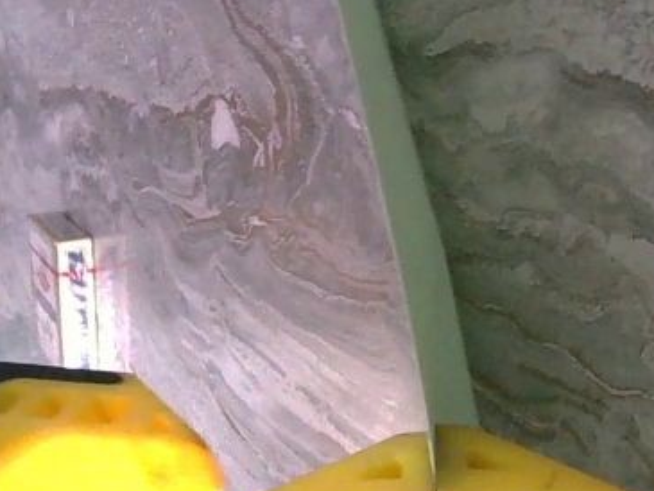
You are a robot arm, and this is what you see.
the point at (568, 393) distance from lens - 13.9 centimeters
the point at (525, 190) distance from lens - 14.0 centimeters
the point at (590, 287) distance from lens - 13.0 centimeters
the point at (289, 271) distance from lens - 22.7 centimeters
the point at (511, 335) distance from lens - 15.0 centimeters
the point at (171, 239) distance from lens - 30.7 centimeters
